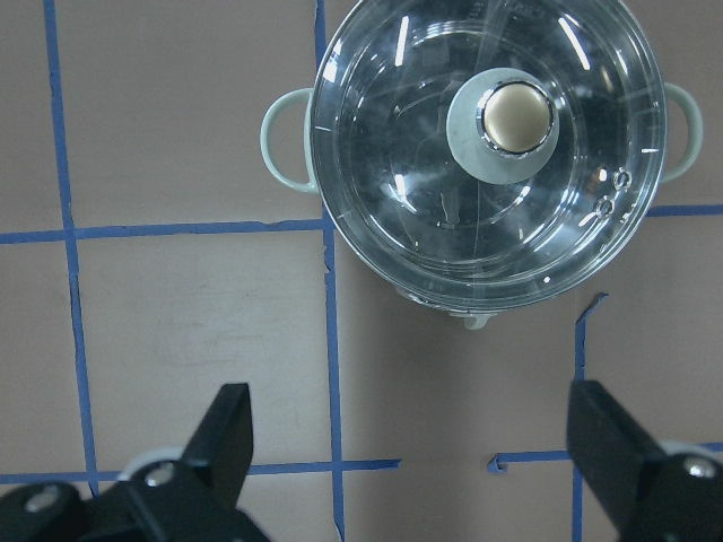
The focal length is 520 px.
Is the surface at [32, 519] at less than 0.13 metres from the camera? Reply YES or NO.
YES

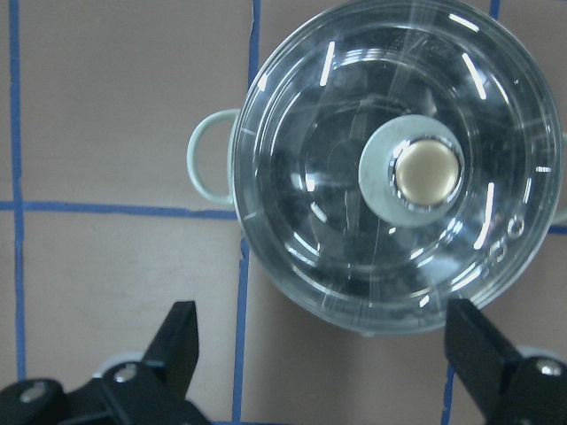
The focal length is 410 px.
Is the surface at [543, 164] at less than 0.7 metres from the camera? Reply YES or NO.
YES

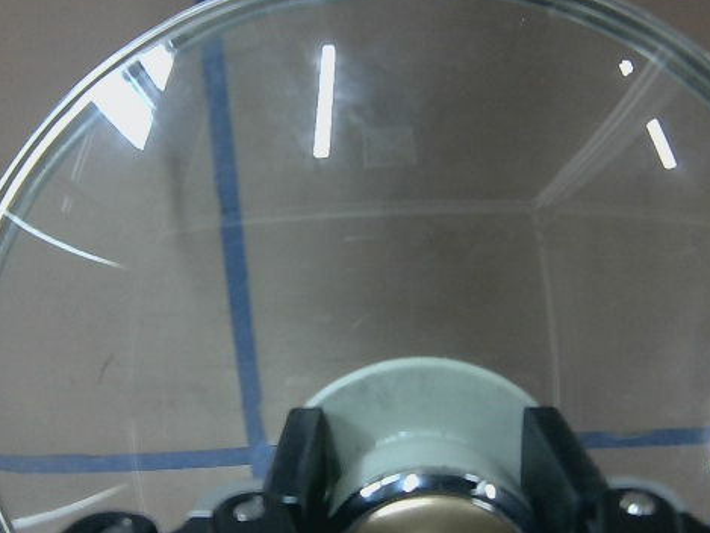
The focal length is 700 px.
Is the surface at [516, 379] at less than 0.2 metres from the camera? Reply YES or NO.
NO

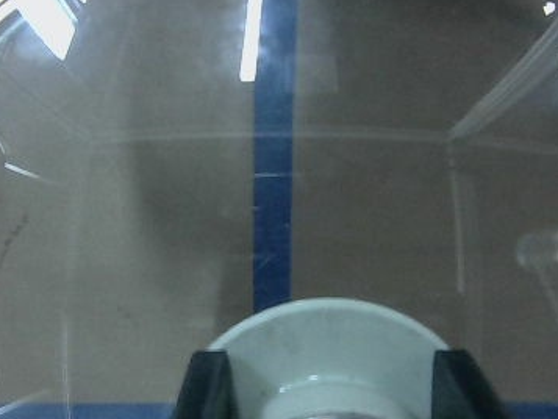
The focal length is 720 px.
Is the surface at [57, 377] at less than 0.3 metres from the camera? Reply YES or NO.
YES

